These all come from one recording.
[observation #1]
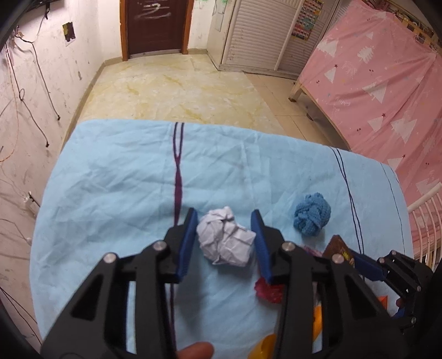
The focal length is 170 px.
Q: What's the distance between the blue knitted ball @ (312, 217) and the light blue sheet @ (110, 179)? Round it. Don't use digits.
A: seven inches
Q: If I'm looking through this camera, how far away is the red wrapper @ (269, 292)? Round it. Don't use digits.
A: four inches
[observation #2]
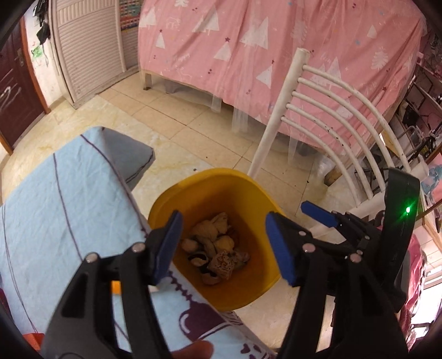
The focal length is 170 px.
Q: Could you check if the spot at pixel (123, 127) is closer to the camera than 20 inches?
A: no
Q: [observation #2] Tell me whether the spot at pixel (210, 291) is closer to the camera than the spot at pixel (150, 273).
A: no
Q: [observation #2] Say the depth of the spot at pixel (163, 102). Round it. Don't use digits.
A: fifty-six inches
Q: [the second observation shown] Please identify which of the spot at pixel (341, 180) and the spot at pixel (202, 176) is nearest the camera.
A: the spot at pixel (202, 176)
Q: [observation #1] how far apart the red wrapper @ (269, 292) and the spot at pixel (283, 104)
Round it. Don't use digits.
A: seventy-one inches
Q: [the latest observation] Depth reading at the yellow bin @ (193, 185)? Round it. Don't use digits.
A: twelve inches
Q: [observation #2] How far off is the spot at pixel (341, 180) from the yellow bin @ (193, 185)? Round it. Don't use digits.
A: fifty-five inches
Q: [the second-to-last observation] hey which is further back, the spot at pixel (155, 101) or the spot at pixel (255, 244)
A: the spot at pixel (155, 101)
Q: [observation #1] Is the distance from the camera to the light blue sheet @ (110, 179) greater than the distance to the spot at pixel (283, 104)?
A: no
